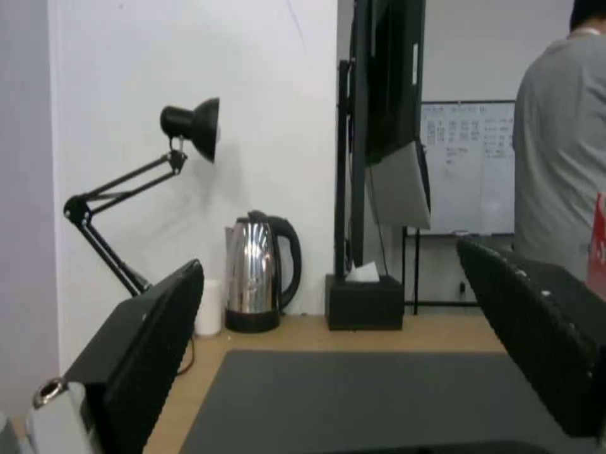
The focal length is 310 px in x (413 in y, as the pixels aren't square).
Query: Calculate the distance from pixel [346, 364] to pixel [473, 67]. Answer in m. Use a full sentence.
Result: Between pixel [346, 364] and pixel [473, 67], the distance is 2.860 m.
Query: Calculate the distance from pixel [195, 181] to pixel [189, 222]. Answer in m. Use a full sentence.
Result: Between pixel [195, 181] and pixel [189, 222], the distance is 0.097 m.
Query: Calculate the distance from pixel [71, 116] to pixel [358, 240]. Answer in m. Use a full sentence.
Result: Between pixel [71, 116] and pixel [358, 240], the distance is 0.952 m.
